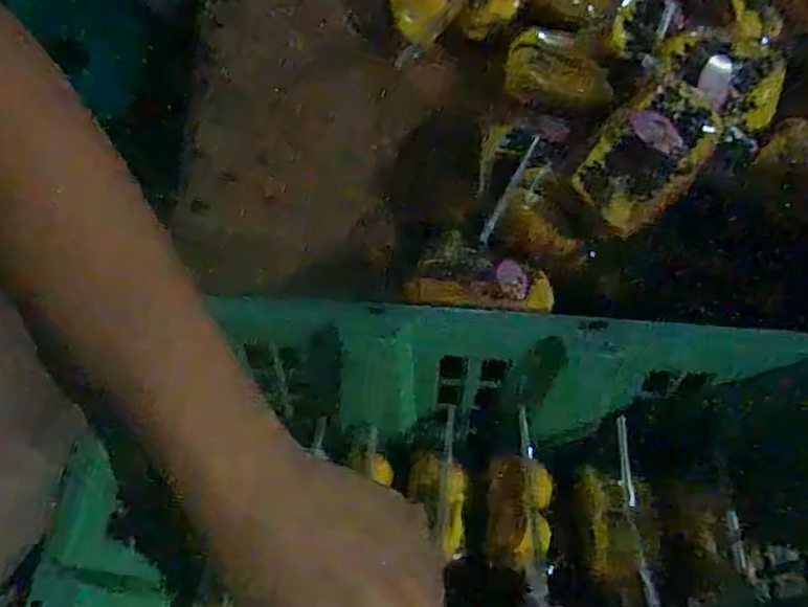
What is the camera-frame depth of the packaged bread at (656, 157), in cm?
45.4
